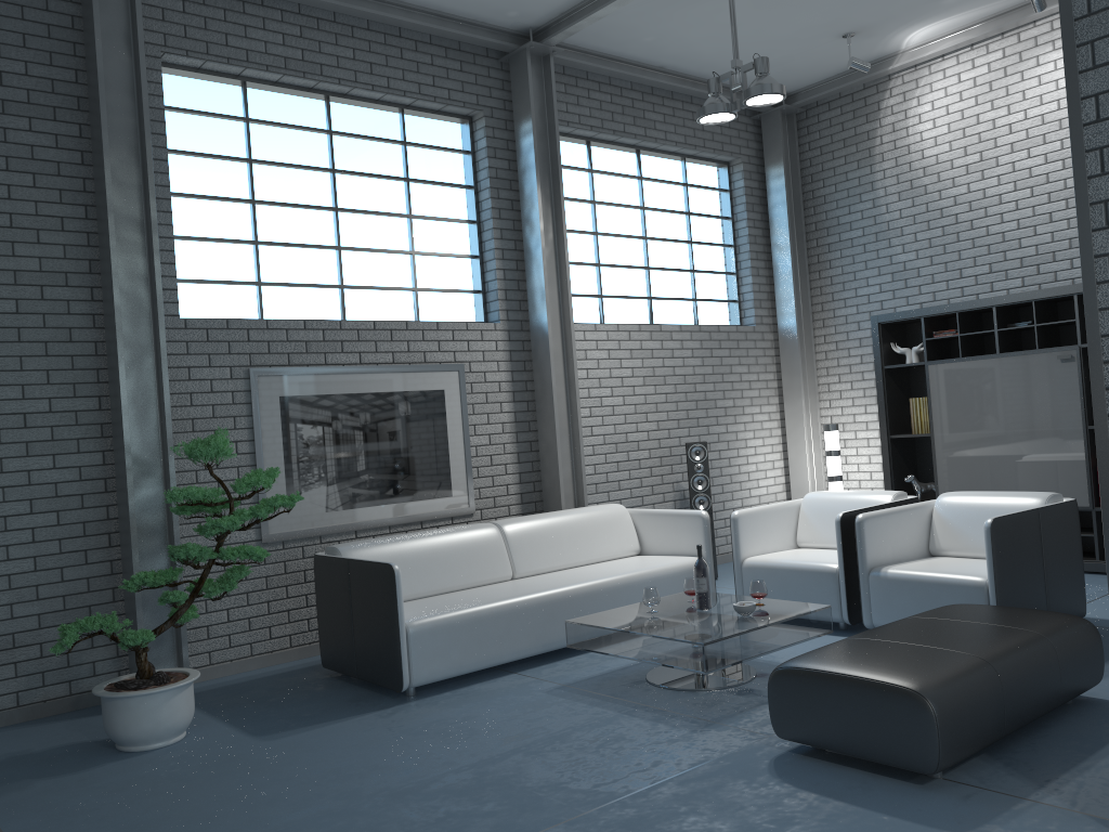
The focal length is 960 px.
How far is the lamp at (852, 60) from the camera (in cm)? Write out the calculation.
Endpoints: (844, 33), (864, 73)
Physical size ≈ 33.5 cm
Apparent size = sqrt((864 - 844)^2 + (73 - 33)^2) = 45 px
Distance from the camera = focal length * physical size / apparent size = 960 * 33.5 / 45 = 714.7 cm
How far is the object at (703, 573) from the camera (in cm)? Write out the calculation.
Endpoints: (699, 544), (704, 610)
Physical size ≈ 32.6 cm
Apparent size = sqrt((704 - 699)^2 + (610 - 544)^2) = 66 px
Distance from the camera = focal length * physical size / apparent size = 960 * 32.6 / 66 = 474.2 cm
